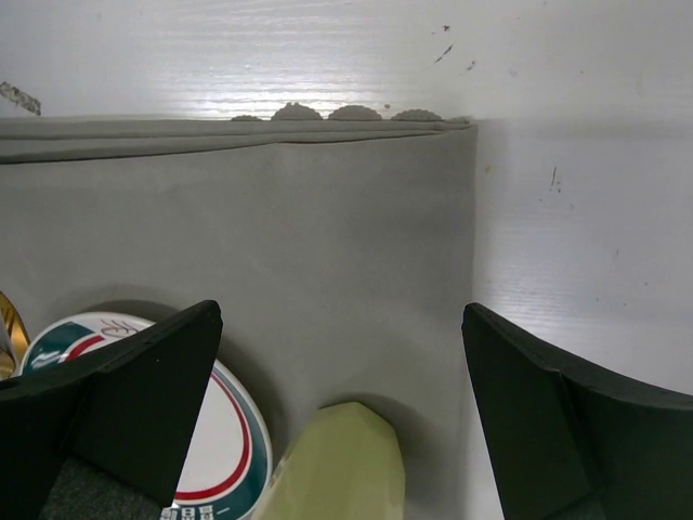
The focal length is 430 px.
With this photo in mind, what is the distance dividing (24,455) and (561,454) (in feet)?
0.29

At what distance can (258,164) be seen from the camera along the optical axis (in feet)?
0.76

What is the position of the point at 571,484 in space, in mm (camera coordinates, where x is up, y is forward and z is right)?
(-39, 73, 37)

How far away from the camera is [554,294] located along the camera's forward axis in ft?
0.80

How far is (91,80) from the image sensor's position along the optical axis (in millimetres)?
249

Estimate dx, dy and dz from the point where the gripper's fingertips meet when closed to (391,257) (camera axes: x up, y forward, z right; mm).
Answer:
(19, 88, 25)

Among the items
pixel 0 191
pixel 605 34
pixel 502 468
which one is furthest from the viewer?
pixel 0 191

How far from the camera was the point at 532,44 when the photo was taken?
202 mm

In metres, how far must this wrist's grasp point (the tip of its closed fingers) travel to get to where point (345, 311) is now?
0.11

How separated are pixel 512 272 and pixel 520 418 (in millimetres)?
160

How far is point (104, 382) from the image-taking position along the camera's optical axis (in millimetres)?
83

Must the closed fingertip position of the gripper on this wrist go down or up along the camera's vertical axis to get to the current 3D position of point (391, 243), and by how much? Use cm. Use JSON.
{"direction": "up", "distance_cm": 2.7}

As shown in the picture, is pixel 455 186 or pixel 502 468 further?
pixel 455 186

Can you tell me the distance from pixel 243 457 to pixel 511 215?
257mm

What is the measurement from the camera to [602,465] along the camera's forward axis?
0.06 m

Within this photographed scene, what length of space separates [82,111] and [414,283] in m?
0.23

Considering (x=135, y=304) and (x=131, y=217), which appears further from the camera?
(x=135, y=304)

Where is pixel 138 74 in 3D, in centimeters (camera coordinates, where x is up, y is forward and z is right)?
(10.5, 24.2, -12.6)

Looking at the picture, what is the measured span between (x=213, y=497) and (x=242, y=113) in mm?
293

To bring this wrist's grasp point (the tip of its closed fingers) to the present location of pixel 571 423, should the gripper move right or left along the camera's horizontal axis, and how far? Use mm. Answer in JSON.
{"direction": "right", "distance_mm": 43}

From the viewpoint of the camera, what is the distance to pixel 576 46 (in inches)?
7.81

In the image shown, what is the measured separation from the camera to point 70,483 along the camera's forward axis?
7.4 centimetres

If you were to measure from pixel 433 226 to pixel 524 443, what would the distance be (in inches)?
5.51

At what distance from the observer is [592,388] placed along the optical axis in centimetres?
7.4

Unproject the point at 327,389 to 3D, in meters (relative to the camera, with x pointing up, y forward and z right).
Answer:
(-0.090, 0.289, -0.019)

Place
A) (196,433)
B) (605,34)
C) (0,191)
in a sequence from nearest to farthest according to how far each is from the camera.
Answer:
(605,34) < (0,191) < (196,433)

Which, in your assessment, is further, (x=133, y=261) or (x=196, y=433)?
(x=196, y=433)
